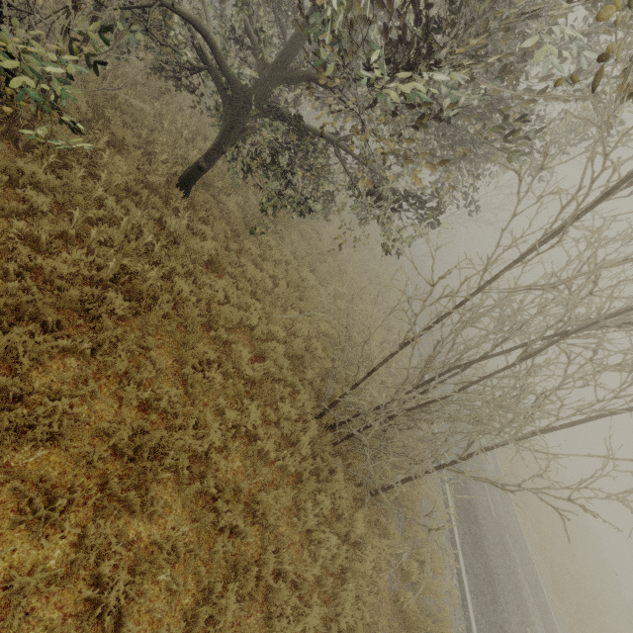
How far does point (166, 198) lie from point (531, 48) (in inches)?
327

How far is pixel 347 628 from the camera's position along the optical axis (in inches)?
234

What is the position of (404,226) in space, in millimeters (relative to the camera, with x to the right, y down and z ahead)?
(2630, -2689, 9508)

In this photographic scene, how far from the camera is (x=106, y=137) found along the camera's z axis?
25.2ft

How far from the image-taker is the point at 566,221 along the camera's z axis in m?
5.01

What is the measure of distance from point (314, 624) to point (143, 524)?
3294 mm

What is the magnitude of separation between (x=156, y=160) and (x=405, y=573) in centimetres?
1293

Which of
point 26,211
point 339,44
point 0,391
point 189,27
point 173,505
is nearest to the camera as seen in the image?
point 0,391

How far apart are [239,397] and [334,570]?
3.97 meters

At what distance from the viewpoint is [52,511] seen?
3945 millimetres

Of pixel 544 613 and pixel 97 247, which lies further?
pixel 544 613

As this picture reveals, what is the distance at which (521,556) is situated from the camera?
1340cm

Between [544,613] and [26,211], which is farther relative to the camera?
[544,613]

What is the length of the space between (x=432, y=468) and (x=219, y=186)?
34.1 feet

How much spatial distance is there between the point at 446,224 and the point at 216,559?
9092mm

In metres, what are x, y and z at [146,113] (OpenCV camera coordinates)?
(-5.26, -6.31, 9.82)

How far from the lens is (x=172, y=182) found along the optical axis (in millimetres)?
8539

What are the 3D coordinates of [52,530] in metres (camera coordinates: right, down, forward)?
(-3.29, 2.67, 3.95)

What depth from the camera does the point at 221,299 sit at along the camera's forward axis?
328 inches

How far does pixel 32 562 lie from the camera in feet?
12.1

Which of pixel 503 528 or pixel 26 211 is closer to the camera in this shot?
pixel 26 211

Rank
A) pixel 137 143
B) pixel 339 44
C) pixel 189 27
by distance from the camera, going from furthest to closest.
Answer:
1. pixel 137 143
2. pixel 189 27
3. pixel 339 44

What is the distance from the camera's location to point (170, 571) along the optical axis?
4.61 metres
